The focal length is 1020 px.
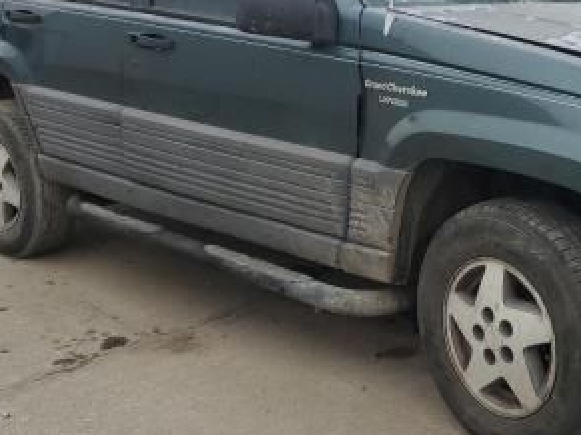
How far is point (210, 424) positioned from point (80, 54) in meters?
1.87

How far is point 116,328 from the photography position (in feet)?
14.9

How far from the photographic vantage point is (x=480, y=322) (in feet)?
10.5

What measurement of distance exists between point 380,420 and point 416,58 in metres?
1.27

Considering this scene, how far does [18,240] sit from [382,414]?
2489 millimetres

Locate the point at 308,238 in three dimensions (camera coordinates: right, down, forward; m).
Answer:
(0.07, 0.08, 3.73)

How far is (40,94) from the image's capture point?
16.1 feet

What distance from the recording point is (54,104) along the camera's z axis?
4.84 metres

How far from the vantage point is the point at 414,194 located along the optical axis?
3.41 meters

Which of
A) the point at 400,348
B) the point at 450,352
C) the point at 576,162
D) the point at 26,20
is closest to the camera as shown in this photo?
the point at 576,162

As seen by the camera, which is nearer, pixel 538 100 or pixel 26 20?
pixel 538 100

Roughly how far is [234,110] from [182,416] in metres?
1.14

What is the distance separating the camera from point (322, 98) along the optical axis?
3.58m

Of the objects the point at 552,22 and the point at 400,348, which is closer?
the point at 552,22

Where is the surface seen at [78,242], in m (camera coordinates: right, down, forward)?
(-1.13, 0.13, 5.72)

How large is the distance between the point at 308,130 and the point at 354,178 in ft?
0.91

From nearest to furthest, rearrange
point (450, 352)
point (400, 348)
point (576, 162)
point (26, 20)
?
1. point (576, 162)
2. point (450, 352)
3. point (400, 348)
4. point (26, 20)

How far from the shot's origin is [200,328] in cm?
448

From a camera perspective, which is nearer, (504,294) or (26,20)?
(504,294)

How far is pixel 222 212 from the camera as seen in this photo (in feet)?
13.4

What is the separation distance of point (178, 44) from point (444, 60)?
1.30 m

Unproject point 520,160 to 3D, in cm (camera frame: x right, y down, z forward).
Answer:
(68, -17, 298)

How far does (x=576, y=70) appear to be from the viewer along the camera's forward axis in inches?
114
